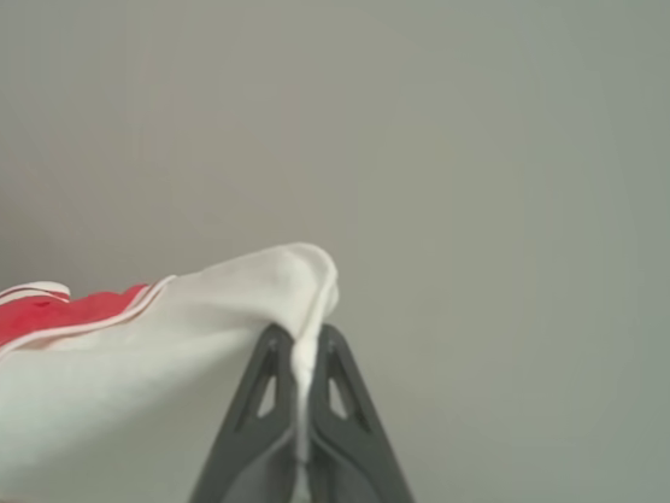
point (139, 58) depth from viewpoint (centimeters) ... 32.5
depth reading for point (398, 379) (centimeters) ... 38.9
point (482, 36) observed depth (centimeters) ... 29.1
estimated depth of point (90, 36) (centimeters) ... 32.5
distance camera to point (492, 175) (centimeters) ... 31.9
